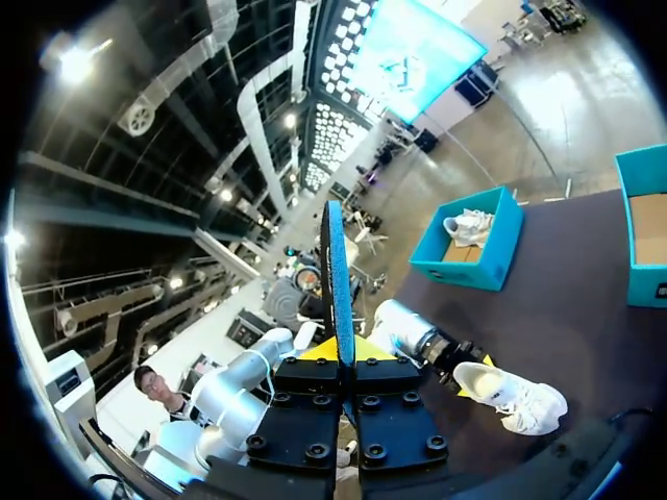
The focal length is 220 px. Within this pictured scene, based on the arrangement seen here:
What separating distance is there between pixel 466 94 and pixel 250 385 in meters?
5.996

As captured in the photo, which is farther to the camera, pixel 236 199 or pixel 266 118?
pixel 236 199

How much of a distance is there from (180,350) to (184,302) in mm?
4057

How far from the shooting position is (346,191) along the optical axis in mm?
7074

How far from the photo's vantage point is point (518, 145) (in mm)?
1856

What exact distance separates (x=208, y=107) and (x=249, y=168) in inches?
118.11

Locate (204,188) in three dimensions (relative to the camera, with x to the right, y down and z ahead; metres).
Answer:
(-4.210, -2.007, 5.236)

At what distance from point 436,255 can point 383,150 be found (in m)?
6.645

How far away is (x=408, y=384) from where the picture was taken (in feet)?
0.243

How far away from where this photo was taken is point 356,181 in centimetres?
693.3

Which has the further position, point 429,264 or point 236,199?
point 236,199

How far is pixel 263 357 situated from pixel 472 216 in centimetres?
82.6

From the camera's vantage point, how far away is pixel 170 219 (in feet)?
14.954

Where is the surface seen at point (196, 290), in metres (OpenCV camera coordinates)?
(-5.583, 1.248, 6.631)

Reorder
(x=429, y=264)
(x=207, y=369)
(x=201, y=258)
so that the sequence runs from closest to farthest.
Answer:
(x=429, y=264), (x=207, y=369), (x=201, y=258)

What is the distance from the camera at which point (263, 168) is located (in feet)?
21.327

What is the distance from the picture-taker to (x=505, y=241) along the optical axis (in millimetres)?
530

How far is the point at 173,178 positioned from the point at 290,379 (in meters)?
6.143

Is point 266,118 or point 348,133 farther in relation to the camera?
point 348,133

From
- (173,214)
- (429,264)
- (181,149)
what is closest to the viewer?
(429,264)

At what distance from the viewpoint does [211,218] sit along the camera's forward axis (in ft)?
19.778

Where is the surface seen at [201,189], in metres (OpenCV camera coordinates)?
(-4.323, -1.986, 5.223)

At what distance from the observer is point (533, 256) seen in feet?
1.526
